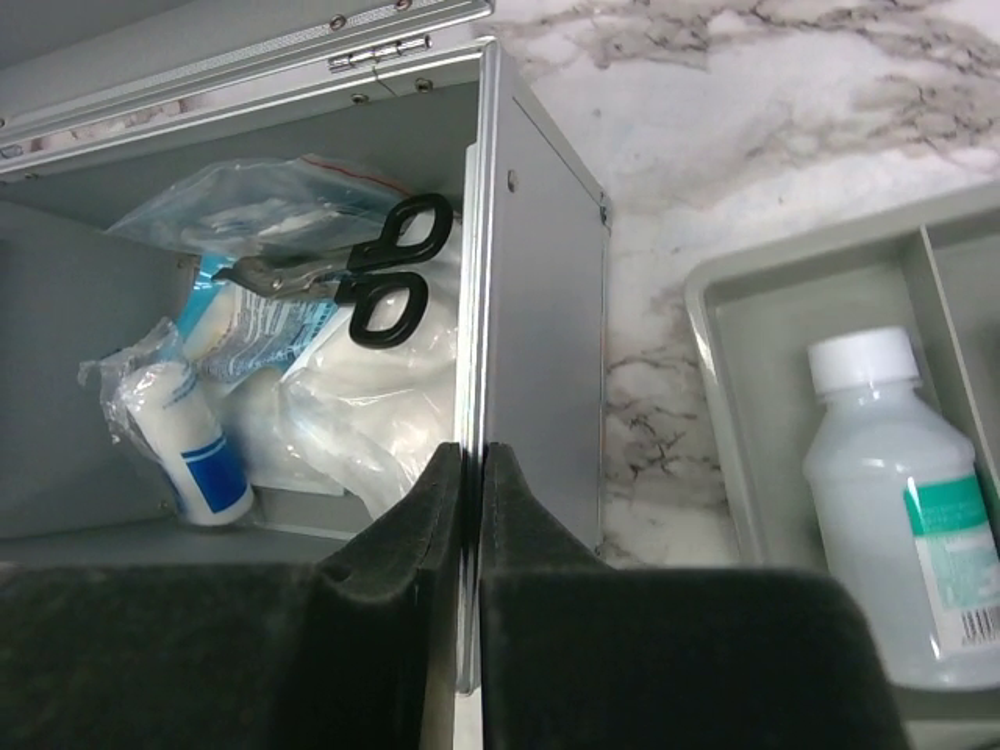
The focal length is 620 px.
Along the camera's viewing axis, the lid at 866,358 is 7.1 inches out.
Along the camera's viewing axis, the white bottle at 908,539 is 6.6 inches out.
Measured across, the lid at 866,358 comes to 0.6 inches.
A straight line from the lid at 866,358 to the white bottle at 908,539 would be 2.1 inches long.
